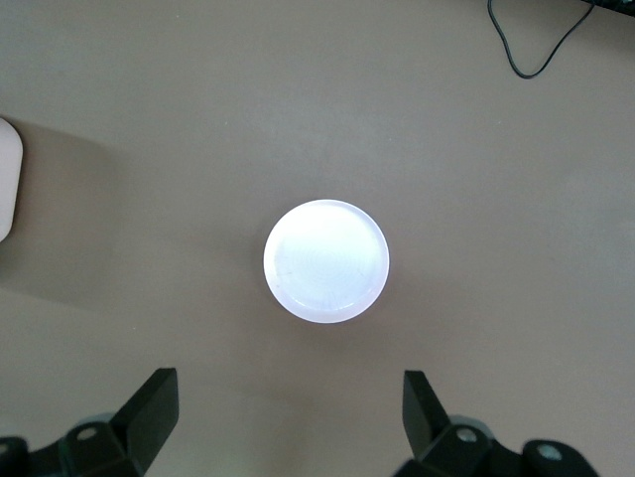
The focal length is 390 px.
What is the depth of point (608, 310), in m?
0.587
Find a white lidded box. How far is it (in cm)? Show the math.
Position in the image: (7, 179)
Edge pixels: (11, 125), (11, 228)
Apparent size = 228 − 125 = 103 px
True size ≈ 15.3 cm
Depth = focal length × true size / apparent size = 390 × 15.3 / 103 = 57.9 cm
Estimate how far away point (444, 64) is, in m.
0.548
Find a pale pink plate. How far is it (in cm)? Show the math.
Position in the image: (326, 261)
Edge pixels: (263, 261), (389, 261)
Apparent size = 389 − 263 = 126 px
True size ≈ 18.7 cm
Depth = focal length × true size / apparent size = 390 × 18.7 / 126 = 57.9 cm
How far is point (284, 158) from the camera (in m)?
0.568
